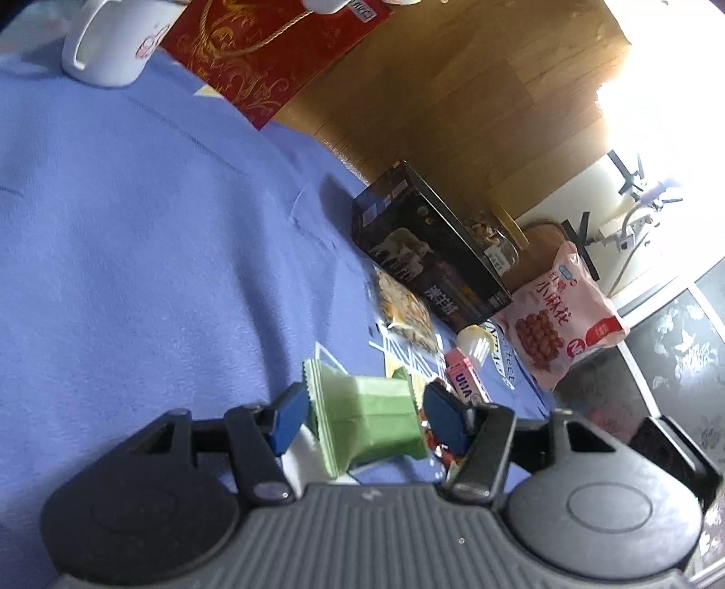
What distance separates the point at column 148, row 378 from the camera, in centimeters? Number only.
11.3
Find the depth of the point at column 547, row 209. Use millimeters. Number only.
565
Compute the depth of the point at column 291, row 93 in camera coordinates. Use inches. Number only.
11.6
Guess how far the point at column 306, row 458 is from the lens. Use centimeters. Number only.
14.4
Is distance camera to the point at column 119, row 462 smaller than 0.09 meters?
Yes
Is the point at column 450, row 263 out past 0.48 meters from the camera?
No
